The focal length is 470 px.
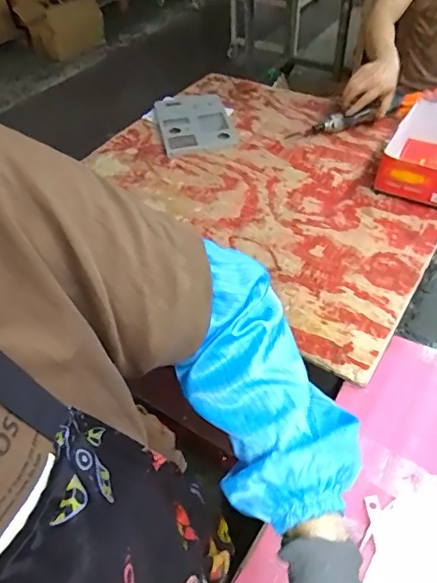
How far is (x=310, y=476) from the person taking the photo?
297 mm

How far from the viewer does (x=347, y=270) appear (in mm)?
832

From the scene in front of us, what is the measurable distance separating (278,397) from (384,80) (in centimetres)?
112.8

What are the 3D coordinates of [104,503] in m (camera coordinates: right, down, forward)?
(-0.063, 0.118, 0.259)

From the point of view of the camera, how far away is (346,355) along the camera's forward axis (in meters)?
0.706

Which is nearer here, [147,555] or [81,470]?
[81,470]

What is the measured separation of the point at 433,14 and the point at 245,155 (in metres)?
0.990

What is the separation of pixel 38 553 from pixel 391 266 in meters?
0.751

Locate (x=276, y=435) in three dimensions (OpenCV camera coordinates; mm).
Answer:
(40, 101, 323)

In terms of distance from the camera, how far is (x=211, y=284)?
0.334 meters

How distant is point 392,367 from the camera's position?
708mm

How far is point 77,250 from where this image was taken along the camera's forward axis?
250mm

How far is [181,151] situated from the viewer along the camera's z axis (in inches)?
45.53

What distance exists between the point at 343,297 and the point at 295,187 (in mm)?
344

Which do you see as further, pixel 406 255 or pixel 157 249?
pixel 406 255

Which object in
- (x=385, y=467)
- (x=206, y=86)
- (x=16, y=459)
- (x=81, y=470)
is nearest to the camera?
(x=16, y=459)

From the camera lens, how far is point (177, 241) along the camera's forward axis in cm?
32.3

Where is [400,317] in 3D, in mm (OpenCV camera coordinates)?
(298, 43, 762)

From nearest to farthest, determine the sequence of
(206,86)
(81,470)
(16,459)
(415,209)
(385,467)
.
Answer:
(16,459) < (81,470) < (385,467) < (415,209) < (206,86)

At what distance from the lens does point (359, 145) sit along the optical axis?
113.7cm

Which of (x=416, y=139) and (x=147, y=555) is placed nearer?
(x=147, y=555)

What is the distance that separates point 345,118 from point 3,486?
119.3cm

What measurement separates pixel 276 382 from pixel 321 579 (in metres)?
0.125
